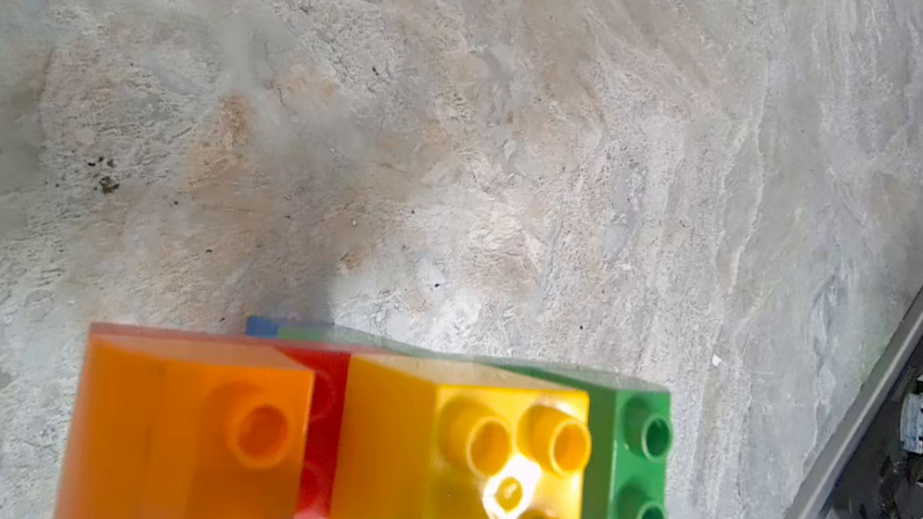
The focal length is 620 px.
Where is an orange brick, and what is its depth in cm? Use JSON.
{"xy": [184, 458], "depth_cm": 8.6}
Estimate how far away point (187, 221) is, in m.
0.20
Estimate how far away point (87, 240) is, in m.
0.19
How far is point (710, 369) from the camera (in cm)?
32.7
